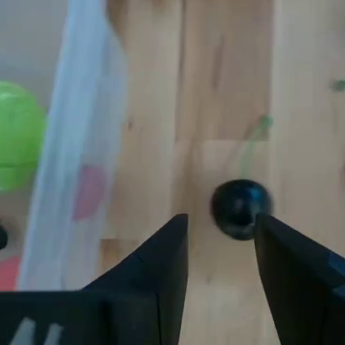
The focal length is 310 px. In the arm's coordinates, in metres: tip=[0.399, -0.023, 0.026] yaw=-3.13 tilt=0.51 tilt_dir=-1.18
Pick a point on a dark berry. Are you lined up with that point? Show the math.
Dark berry: at (239, 208)
Where the gripper would land: (228, 224)
Offset right in the picture ~ 0.005 m
Offset up in the picture ~ 0.007 m
Picture right, in the arm's axes = (cos(yaw), sin(yaw)) = (cos(-3.13), sin(-3.13)) = (-1.000, -0.012)
Picture up, in the arm's axes = (-sin(yaw), cos(yaw)) = (0.012, -1.000)
Move = offset right * picture right + offset up * picture up = 0.005 * (-1.000, -0.012) + 0.007 * (0.012, -1.000) = (-0.005, -0.007) m
New position = tip + move = (0.399, -0.023) + (-0.005, -0.007) = (0.394, -0.030) m
Distance to move = sqrt((-0.005)**2 + (-0.007)**2) = 0.009 m
Lined up (within 0.02 m)? 0.009 < 0.02, so yes
